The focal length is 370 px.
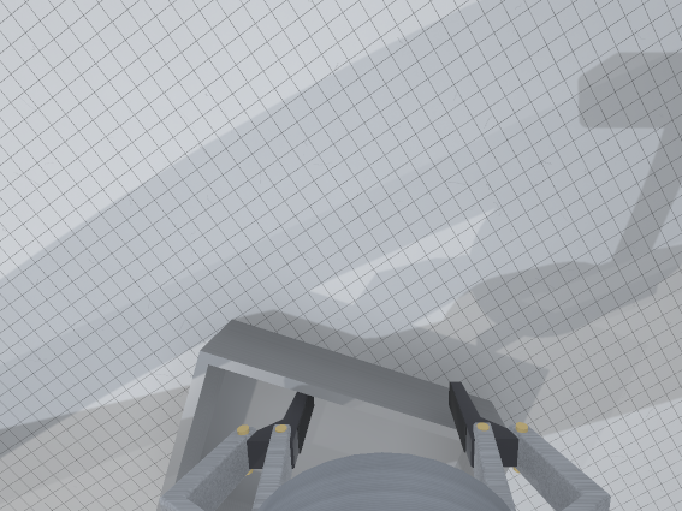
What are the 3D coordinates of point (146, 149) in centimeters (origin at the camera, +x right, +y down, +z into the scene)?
(-9.5, -5.2, 19.5)

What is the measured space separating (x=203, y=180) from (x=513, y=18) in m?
0.168

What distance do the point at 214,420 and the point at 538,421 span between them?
18.7 centimetres

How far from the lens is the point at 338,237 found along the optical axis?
0.195 m

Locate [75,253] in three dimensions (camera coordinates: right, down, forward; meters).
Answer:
(-0.137, -0.001, 0.207)

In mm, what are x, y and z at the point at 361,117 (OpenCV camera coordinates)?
(11, -67, 183)

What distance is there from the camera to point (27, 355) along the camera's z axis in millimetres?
221

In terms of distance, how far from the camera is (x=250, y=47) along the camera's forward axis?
0.596ft

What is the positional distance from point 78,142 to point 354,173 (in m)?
0.136

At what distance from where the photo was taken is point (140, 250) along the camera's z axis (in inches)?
8.05

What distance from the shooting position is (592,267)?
18.7 cm

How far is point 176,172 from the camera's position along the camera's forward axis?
19.5 centimetres

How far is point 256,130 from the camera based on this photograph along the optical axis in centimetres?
18.8

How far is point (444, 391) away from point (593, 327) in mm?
90

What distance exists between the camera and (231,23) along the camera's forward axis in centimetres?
18.1

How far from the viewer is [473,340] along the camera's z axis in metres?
0.200
